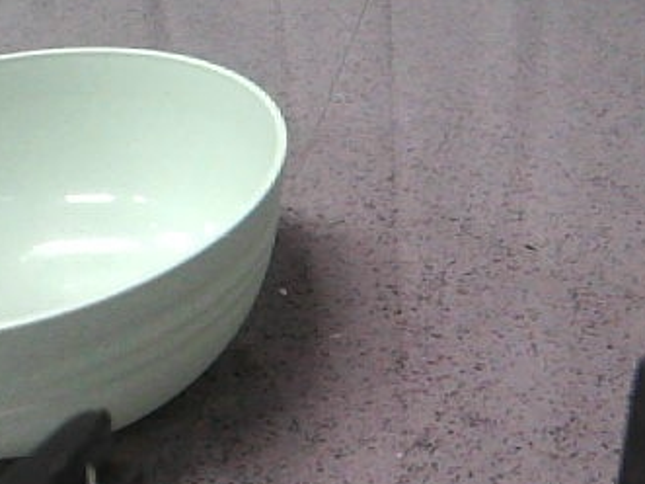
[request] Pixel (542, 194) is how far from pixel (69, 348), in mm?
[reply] around 283 mm
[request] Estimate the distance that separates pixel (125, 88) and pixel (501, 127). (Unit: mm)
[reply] around 228 mm
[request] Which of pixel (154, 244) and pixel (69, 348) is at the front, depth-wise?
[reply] pixel (69, 348)
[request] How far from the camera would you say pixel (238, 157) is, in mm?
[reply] around 392 mm
